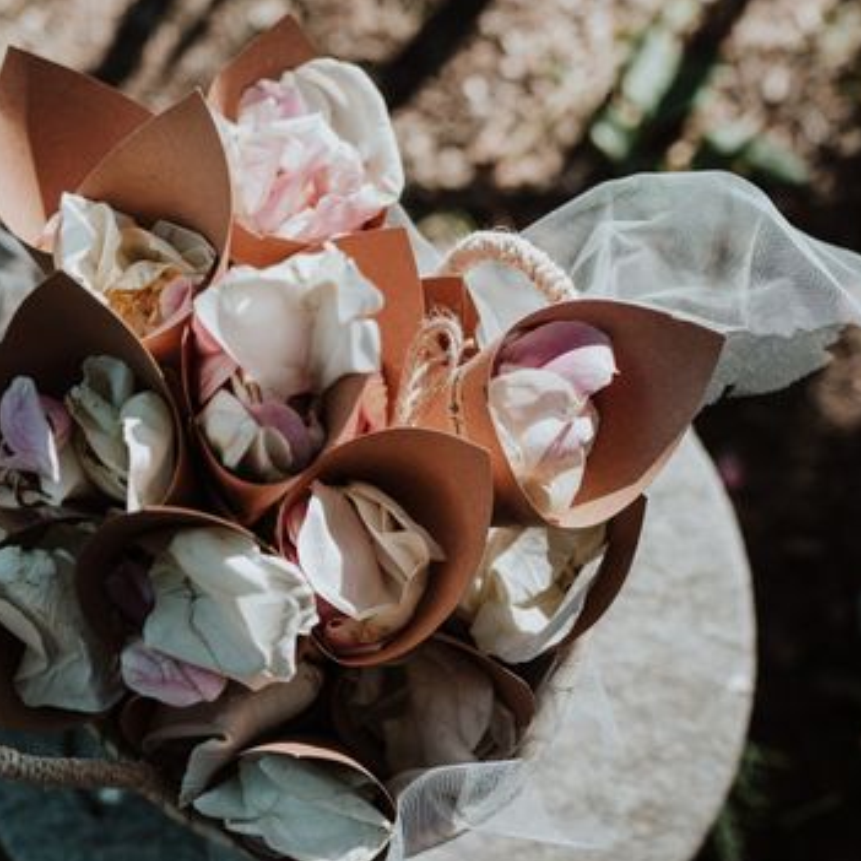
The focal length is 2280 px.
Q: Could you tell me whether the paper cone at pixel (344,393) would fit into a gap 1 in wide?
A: No
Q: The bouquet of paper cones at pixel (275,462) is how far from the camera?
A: 36.0 in
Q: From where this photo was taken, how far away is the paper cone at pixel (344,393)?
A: 35.6 in
